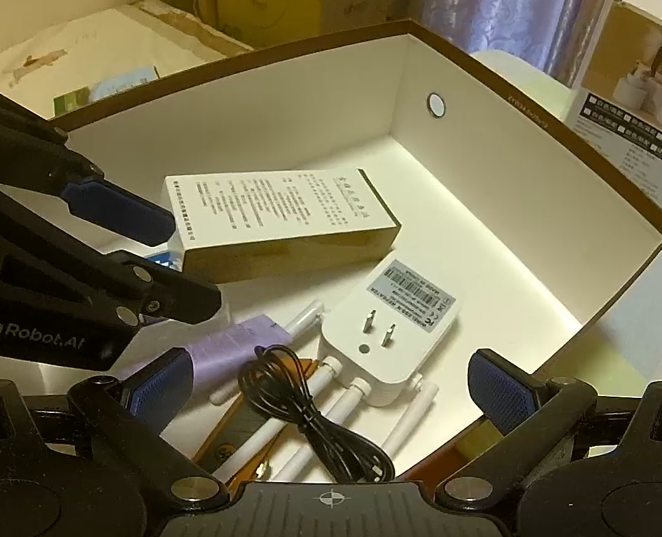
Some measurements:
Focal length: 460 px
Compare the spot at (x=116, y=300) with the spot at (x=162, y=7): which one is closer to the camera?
the spot at (x=116, y=300)
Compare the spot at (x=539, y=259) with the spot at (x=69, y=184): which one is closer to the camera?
the spot at (x=69, y=184)
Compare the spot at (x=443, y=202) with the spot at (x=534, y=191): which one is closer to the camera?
the spot at (x=534, y=191)
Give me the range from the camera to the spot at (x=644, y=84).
30 cm
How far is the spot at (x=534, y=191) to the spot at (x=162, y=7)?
137 cm
